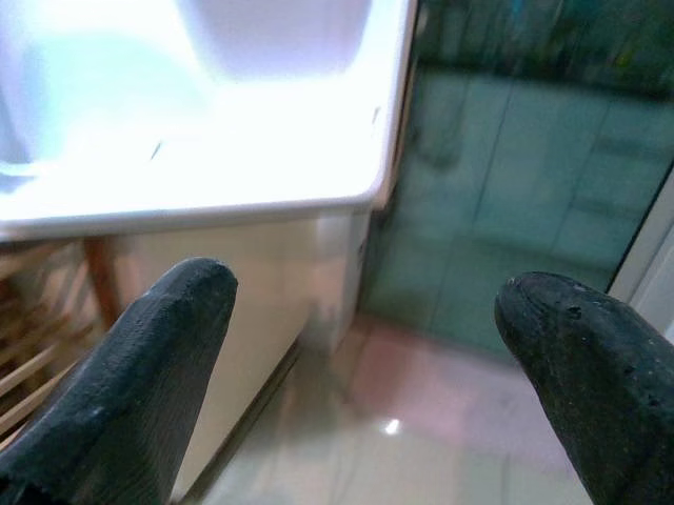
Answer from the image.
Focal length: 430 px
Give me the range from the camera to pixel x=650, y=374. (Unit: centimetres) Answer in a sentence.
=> Pixel x=650, y=374 appears at a camera distance of 6.1 cm.
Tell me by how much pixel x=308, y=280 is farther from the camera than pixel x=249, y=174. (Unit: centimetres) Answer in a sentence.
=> Taking pixel x=249, y=174 as the reference, pixel x=308, y=280 is farther away by 65.7 cm.
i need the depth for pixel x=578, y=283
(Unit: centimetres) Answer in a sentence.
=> The camera sees pixel x=578, y=283 at a depth of 8.5 cm.
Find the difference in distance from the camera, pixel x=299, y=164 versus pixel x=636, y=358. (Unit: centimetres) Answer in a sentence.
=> In this image, pixel x=299, y=164 is behind pixel x=636, y=358 by roughly 22.9 cm.
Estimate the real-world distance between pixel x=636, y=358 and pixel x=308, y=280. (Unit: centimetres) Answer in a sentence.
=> The direct distance between pixel x=636, y=358 and pixel x=308, y=280 works out to 89.4 cm.
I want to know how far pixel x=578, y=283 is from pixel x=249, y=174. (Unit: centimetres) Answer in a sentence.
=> A straight line from pixel x=578, y=283 to pixel x=249, y=174 would be 24.1 cm long.
